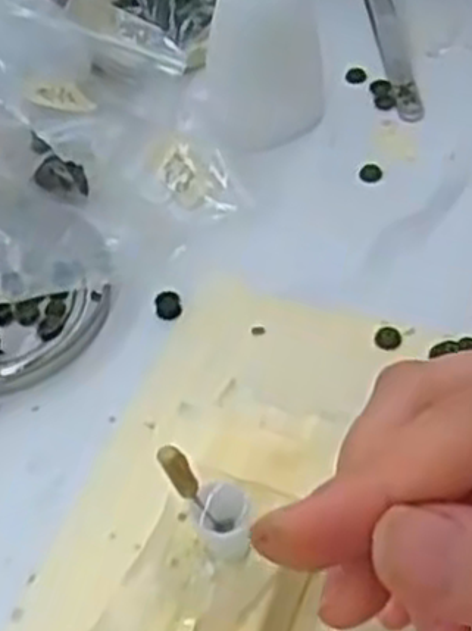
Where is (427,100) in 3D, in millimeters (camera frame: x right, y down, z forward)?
(76, -85, 403)

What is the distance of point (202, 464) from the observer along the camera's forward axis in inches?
10.70

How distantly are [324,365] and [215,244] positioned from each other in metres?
0.06

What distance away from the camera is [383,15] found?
1.403 feet

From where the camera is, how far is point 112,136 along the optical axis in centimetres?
37.0

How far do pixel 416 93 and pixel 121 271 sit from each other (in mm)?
142

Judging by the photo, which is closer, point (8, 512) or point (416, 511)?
point (416, 511)

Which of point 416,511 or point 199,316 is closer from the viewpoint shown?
point 416,511

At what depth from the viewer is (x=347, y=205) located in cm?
37.5

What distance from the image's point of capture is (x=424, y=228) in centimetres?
36.4

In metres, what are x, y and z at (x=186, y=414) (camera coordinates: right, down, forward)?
(-0.013, 0.026, 0.282)

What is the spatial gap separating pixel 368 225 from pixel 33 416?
0.439ft

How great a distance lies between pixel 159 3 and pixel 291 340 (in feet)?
0.57

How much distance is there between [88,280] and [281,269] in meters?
0.07

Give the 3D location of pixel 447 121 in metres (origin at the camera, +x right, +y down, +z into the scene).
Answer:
(0.081, -0.075, 0.392)

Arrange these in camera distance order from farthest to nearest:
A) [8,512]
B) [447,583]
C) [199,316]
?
[199,316], [8,512], [447,583]

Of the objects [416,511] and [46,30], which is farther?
[46,30]

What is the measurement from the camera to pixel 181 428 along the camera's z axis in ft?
0.92

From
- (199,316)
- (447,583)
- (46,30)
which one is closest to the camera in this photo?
(447,583)

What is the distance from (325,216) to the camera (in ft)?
1.21

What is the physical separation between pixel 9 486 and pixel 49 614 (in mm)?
43

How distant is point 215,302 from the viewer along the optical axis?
0.34m

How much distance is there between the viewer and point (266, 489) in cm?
26.5
